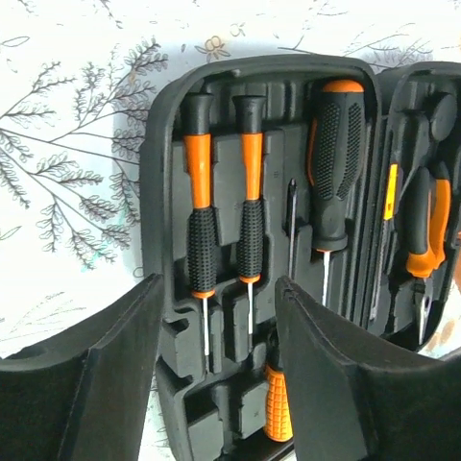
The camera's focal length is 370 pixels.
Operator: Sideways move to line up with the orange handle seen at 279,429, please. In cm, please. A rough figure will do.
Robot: 4 centimeters to the right, more or less.
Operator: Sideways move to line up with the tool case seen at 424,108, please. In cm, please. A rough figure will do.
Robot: 15 centimeters to the right, more or less.
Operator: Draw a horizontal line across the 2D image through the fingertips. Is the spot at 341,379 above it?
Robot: No.
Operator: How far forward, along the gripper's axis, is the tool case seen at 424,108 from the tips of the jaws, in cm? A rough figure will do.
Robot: I'd say 17 centimeters.
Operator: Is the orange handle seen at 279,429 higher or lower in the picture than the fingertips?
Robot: In the picture, the orange handle seen at 279,429 appears lower than the fingertips.
